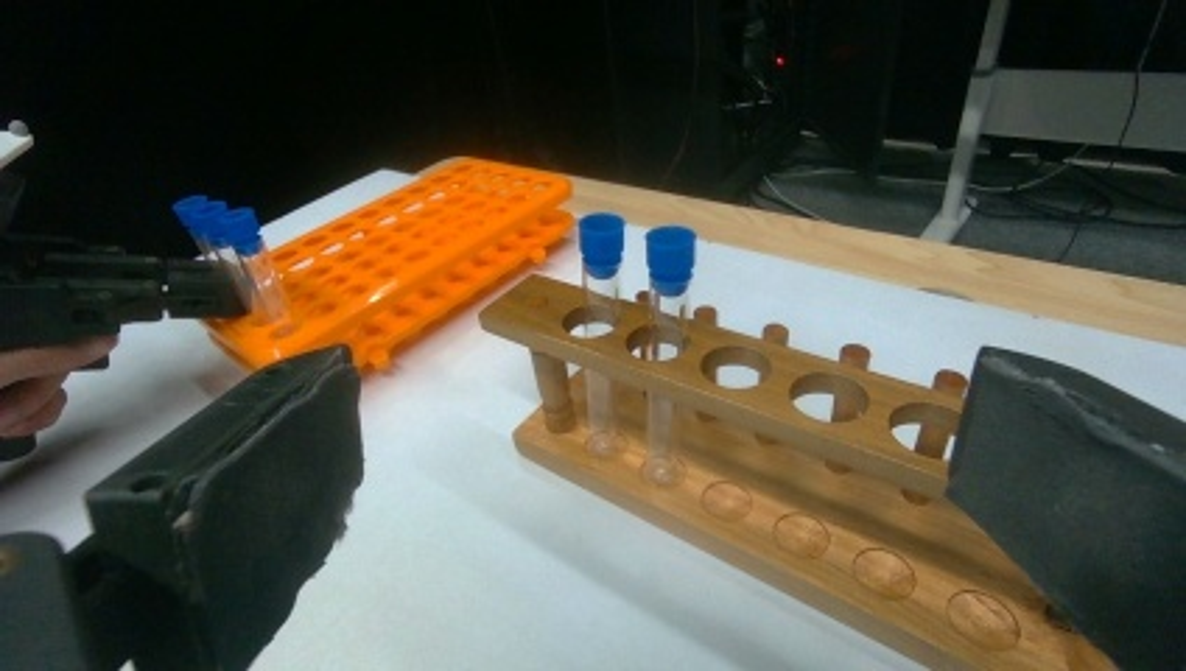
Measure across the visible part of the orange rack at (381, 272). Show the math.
Actual size ≈ 23.9 cm
Edge pixels: (234, 355), (570, 190)
Size in pixels = √((570 - 234)² + (355 - 190)²) = 374 px
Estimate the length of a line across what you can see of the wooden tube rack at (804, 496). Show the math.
Actual size ≈ 9.2 cm
Edge pixels: (753, 574), (865, 351)
Size in pixels = √((865 - 753)² + (574 - 351)²) = 250 px
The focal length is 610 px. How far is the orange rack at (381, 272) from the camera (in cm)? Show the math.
Depth = focal length · actual size / size in pixels = 610 · 23.9 / 374 = 39.0 cm
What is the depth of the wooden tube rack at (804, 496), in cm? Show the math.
Depth = focal length · actual size / size in pixels = 610 · 9.2 / 250 = 22.4 cm
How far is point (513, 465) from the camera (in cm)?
29.2
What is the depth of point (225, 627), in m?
0.060
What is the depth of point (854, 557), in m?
0.215
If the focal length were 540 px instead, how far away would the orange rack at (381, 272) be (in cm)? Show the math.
Depth = focal length · actual size / size in pixels = 540 · 23.9 / 374 = 34.5 cm
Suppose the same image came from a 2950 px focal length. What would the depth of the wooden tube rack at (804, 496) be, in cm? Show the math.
Depth = focal length · actual size / size in pixels = 2950 · 9.2 / 250 = 108.6 cm
